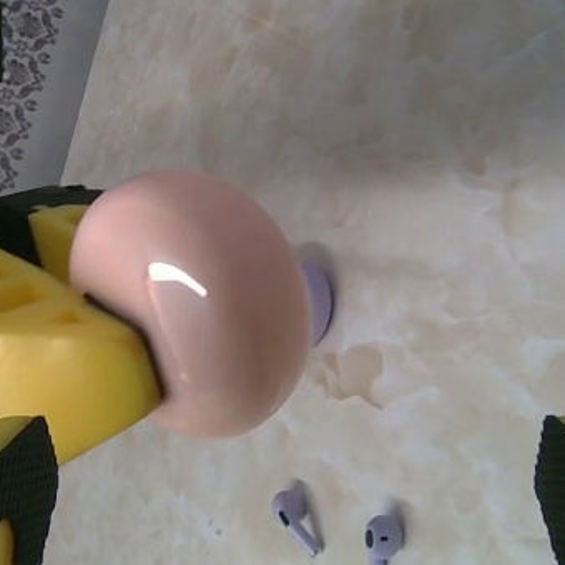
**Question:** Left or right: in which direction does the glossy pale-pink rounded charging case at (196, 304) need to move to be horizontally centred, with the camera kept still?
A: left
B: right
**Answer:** B

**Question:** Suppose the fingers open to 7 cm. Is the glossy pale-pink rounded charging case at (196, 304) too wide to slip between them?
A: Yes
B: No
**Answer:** B

